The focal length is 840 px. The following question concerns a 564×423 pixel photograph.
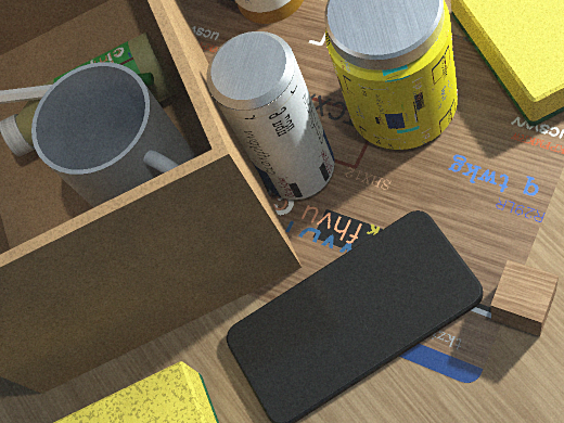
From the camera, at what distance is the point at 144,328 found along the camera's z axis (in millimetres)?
557

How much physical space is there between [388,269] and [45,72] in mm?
336

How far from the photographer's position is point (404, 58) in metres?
0.491

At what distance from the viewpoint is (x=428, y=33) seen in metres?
0.488

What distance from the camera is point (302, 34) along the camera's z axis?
0.651 metres

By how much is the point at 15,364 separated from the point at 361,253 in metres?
0.232

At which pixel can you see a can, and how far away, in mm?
[271,113], 486 mm

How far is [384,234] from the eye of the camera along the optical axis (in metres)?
0.560

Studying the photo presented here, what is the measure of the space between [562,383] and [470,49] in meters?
0.246

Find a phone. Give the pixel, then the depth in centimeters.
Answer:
(353, 317), 54.3 centimeters

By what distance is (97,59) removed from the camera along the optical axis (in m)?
0.624

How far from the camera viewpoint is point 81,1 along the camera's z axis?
0.697m

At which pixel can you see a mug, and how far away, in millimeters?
[103,129], 605 millimeters

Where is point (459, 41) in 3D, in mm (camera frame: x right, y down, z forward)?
(129, -123, 615)

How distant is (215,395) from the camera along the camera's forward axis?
1.814 ft

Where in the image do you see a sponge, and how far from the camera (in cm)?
[539, 35], 56.1 cm

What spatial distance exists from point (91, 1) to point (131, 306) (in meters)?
0.300

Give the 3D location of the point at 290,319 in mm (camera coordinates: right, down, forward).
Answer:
(5, 71, 552)
